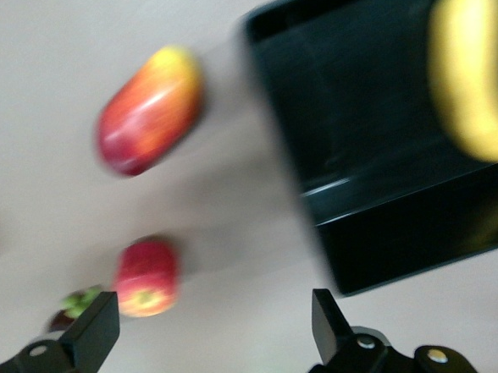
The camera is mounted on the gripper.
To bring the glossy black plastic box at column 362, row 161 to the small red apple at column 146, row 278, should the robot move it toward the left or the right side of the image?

Left.

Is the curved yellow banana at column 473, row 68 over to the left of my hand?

No.

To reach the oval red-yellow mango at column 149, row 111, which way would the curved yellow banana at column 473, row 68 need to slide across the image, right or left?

Left.

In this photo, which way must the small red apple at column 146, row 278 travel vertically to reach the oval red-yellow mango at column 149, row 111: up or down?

Up.

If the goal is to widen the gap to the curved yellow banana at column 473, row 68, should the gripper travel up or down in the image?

Down.

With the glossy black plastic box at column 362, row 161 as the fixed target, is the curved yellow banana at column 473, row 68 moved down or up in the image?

Down.

